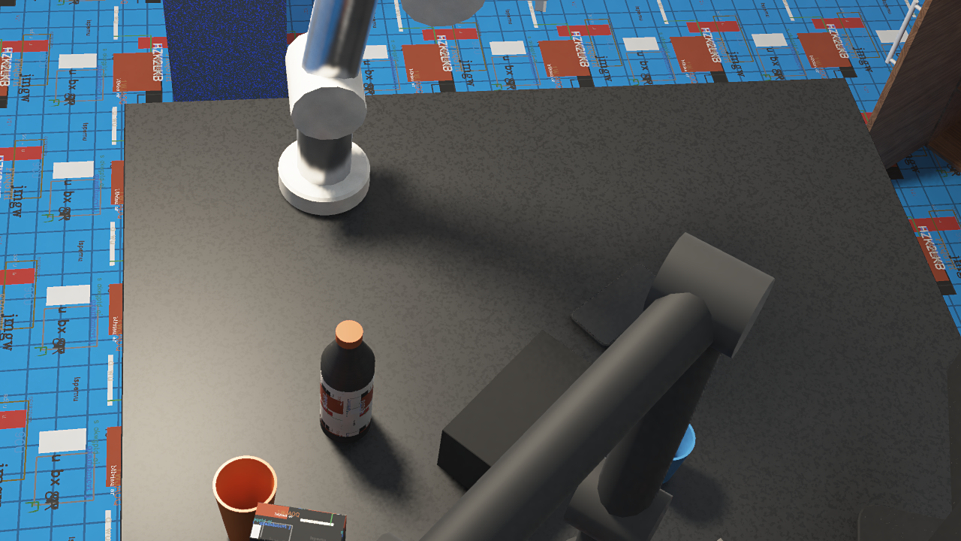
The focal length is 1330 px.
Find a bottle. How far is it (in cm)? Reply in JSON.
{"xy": [347, 385], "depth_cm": 150.4}
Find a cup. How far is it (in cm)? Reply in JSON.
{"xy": [242, 493], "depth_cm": 150.4}
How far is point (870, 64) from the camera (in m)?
3.414
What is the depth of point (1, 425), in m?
2.525
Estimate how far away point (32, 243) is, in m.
2.795
